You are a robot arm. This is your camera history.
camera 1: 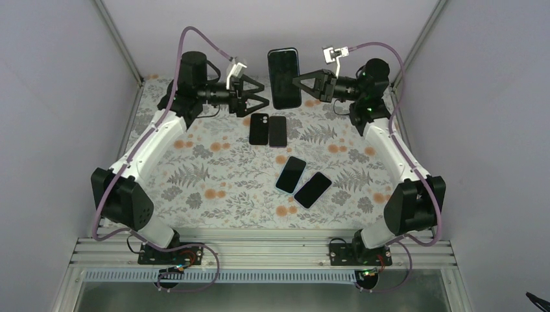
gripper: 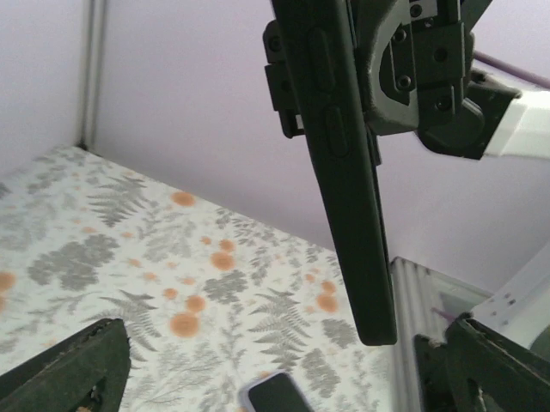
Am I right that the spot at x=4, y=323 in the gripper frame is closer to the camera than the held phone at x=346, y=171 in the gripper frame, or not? No
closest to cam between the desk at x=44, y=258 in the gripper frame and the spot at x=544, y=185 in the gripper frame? The desk at x=44, y=258 in the gripper frame
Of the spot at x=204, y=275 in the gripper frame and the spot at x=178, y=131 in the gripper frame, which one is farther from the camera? The spot at x=178, y=131 in the gripper frame
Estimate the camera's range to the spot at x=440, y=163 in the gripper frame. 70.8 centimeters
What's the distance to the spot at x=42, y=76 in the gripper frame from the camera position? 62.1 centimeters
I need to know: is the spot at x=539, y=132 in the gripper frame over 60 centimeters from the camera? No
